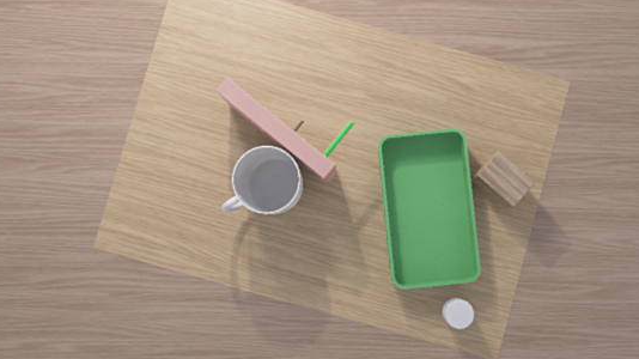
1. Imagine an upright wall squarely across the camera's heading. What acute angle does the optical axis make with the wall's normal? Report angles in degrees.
85
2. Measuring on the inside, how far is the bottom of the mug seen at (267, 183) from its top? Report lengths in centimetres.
11.7
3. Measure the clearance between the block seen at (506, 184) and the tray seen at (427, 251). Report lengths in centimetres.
0.7
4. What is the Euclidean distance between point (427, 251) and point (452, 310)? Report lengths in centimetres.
9.8
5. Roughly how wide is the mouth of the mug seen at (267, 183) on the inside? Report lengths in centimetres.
8.8
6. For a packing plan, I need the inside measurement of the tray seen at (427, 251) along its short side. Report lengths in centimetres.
12.0
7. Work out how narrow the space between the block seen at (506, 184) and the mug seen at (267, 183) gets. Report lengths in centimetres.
24.9
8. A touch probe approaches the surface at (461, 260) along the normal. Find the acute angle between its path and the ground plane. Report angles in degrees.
90
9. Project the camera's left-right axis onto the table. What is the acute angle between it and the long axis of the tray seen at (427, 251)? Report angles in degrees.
85
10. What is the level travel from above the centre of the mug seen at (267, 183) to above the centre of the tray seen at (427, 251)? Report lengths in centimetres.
22.9
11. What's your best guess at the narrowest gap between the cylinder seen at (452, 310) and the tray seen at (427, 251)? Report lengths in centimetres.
2.3
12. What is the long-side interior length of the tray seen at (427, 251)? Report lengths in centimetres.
21.6
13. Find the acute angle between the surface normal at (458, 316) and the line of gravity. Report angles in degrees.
0
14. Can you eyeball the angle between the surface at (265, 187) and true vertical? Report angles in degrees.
90
